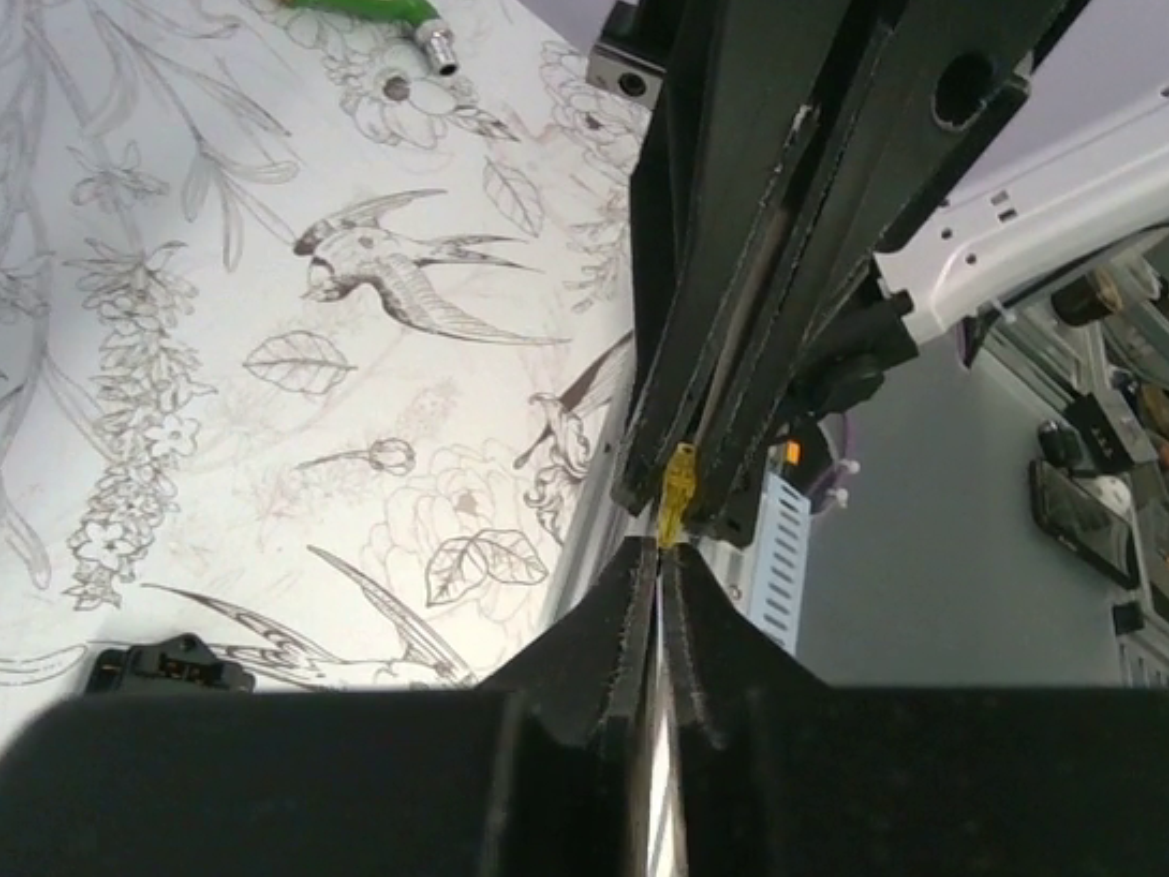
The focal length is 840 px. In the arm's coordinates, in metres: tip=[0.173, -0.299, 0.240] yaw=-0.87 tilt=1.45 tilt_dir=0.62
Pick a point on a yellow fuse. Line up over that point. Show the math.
Yellow fuse: at (678, 479)
Going straight down, the gripper lands at: (632, 556)
Offset right in the picture ≈ -0.005 m (measured in the arm's xy plane; from this camera angle, the point appears right of the landing spot)
Offset up in the picture ≈ 0.005 m
Picture right, in the arm's axes = (cos(yaw), sin(yaw)) = (cos(-0.87), sin(-0.87)) = (0.645, -0.764)
Picture up, in the arm's axes = (-sin(yaw), cos(yaw)) = (0.764, 0.645)
Move = offset right · picture right + offset up · picture up = -0.005 · (0.645, -0.764) + 0.005 · (0.764, 0.645) = (0.001, 0.007) m
New position = tip + move = (0.173, -0.299) + (0.001, 0.007) = (0.174, -0.292) m
Distance to move = √(0.001² + 0.007²) = 0.007 m
Lined up already (within 0.02 m)? 0.007 < 0.02, so yes
